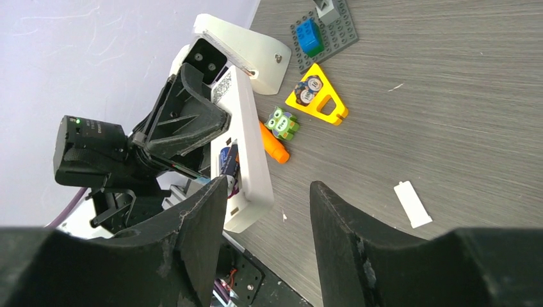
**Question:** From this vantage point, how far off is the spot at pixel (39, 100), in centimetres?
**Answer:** around 52.3 cm

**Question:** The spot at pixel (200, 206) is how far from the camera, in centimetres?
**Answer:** around 10.1 cm

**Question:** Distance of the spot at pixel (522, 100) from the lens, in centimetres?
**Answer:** around 33.1 cm

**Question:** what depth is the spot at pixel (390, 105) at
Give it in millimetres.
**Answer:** around 434 mm

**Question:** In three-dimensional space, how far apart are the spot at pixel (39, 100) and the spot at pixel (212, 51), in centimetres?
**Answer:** around 43.6 cm

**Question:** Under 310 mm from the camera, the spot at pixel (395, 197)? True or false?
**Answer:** false

